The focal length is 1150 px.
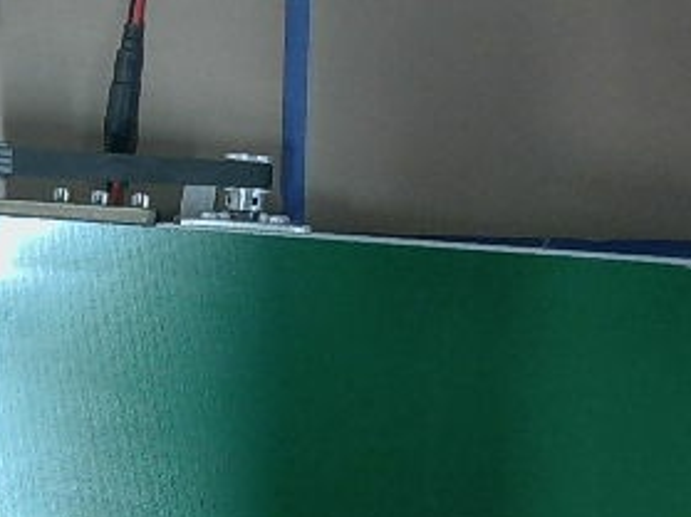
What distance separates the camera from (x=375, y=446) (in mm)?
417

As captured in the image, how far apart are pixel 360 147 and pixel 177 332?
0.122 meters

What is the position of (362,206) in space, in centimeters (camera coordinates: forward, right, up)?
(48.2, 0.7, 2.2)

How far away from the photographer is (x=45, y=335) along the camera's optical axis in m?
0.403

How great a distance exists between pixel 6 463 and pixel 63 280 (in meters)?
0.070

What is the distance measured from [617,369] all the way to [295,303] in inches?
4.68

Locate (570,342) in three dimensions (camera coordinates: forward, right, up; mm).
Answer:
(420, 81, -31)

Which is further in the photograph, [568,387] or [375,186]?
[375,186]

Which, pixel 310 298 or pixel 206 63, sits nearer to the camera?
pixel 310 298

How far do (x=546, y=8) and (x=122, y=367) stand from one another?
227 mm

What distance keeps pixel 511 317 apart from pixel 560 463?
5.7cm

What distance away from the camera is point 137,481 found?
0.410 metres

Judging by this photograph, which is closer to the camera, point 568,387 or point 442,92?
point 568,387

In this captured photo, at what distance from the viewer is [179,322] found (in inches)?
16.04

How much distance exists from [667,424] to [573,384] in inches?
1.48

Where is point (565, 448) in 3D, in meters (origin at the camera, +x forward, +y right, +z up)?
(0.423, 0.080, -0.070)

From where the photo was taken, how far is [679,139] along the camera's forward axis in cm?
49.1

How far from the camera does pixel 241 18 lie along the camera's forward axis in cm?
47.1

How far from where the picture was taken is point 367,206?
1.581 ft

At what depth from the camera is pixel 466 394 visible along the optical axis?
1.372ft

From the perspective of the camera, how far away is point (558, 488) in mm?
423
